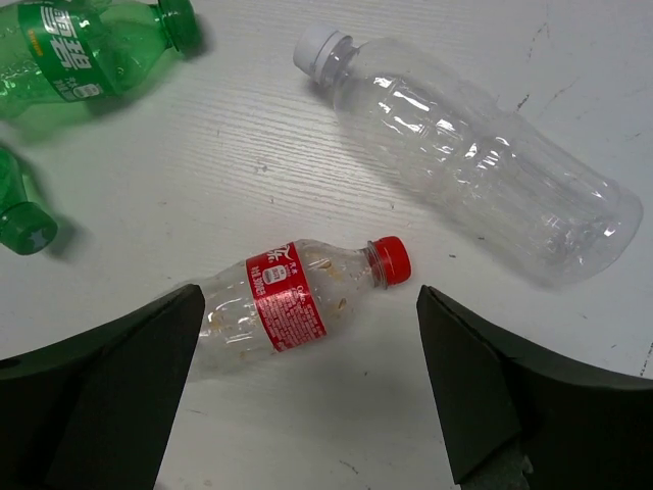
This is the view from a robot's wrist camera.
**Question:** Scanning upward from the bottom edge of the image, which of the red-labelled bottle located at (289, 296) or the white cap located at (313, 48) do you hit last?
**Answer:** the white cap

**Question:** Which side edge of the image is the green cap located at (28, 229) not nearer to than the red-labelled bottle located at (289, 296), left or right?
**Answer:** right

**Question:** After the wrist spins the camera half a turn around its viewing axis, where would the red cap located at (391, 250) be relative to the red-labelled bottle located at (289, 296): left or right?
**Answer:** left

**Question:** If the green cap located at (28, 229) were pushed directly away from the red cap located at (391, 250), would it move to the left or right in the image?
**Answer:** left

